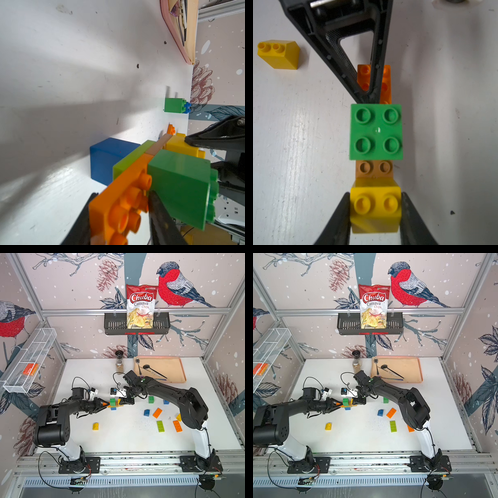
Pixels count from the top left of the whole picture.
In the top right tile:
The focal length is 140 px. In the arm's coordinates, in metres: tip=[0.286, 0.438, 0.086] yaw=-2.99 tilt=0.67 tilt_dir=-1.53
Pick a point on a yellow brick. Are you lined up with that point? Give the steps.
Yellow brick: at (376, 208)
Going straight down, the gripper lands at: (374, 199)
Offset right in the picture ≈ -0.001 m
Offset up in the picture ≈ -0.001 m
Picture right, in the arm's axes = (cos(yaw), sin(yaw)) = (cos(-2.99), sin(-2.99)) = (-0.989, -0.151)
Picture up, in the arm's axes = (-sin(yaw), cos(yaw)) = (0.151, -0.989)
Move = offset right * picture right + offset up * picture up = -0.001 * (-0.989, -0.151) + (-0.001) * (0.151, -0.989) = (0.001, 0.001) m
Goal = tip + move = (0.286, 0.438) + (0.001, 0.001) = (0.287, 0.439) m
Distance to move = sqrt(0.001^2 + 0.001^2) = 0.001 m
Lined up (within 0.02 m)? 0.001 < 0.02, so yes
